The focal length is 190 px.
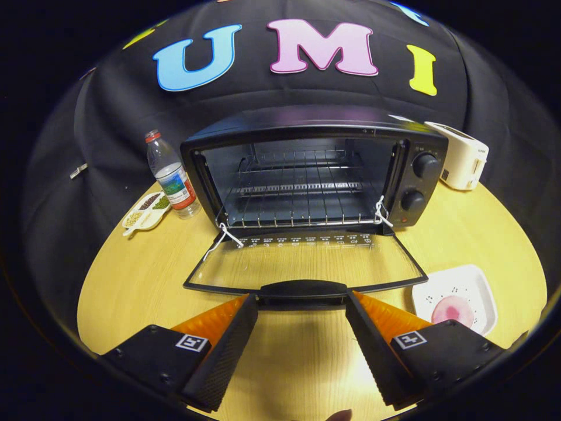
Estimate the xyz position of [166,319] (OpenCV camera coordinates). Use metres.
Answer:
(-0.193, 0.196, 0.206)

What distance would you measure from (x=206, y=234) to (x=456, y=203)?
0.609 metres

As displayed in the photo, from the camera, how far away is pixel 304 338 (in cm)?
18.2

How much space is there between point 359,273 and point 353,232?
0.293 feet

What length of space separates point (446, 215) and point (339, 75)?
0.595 m

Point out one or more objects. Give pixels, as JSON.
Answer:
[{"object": "food", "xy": [453, 310]}, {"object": "oven", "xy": [310, 175]}]

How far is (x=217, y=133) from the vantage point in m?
0.197

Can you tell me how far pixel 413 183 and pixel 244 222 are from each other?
0.275 metres

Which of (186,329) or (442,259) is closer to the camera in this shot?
(186,329)

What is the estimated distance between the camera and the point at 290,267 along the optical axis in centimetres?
27.4

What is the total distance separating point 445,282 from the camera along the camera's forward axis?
180 mm

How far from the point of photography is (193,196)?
1.277ft

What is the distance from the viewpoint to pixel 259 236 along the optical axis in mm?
334

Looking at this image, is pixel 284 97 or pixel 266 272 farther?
pixel 284 97

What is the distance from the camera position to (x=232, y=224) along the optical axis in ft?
1.017

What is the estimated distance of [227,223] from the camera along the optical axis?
0.989 feet

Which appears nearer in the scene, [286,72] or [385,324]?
[385,324]

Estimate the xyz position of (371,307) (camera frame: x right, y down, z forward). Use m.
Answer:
(0.061, 0.079, 0.103)
